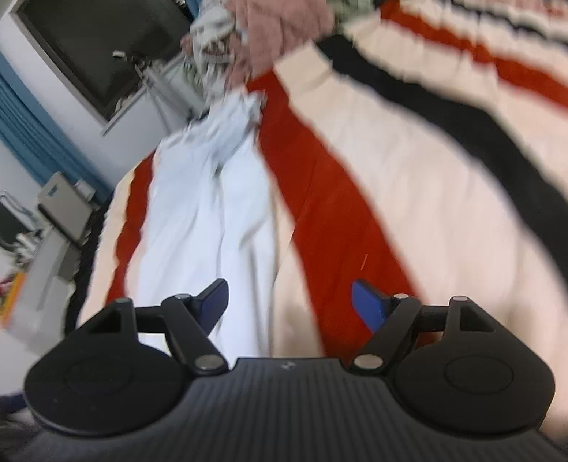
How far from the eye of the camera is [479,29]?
12.08 inches

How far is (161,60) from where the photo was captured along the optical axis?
142.5 centimetres

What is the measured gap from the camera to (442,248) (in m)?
0.181

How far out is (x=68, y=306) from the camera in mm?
461

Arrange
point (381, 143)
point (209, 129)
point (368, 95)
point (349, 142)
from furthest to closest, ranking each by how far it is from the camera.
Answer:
point (209, 129) > point (368, 95) > point (349, 142) > point (381, 143)

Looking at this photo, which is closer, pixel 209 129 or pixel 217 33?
pixel 209 129

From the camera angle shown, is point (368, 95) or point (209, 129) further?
point (209, 129)

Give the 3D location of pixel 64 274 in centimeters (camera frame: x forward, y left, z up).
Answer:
(115.3, 123.7, -26.2)

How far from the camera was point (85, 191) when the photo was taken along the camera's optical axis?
1.553 m

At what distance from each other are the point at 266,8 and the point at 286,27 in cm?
12.6

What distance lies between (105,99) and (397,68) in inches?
76.58

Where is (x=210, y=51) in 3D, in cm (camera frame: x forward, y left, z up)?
(101.0, 34.2, 81.2)

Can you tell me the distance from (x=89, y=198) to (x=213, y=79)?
4.049ft

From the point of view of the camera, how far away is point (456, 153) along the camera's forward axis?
0.717ft

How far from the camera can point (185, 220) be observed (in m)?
0.387

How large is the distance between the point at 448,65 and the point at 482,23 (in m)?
0.226

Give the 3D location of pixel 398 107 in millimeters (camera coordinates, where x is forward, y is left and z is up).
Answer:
(314, -153, 164)

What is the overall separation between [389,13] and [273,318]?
2.342 feet

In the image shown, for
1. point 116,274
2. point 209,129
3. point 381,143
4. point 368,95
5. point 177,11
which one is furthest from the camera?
point 177,11

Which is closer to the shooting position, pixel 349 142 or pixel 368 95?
pixel 349 142

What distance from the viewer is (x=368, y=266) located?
8.09 inches

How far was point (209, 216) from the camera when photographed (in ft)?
1.168

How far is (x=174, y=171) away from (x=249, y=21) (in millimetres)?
846
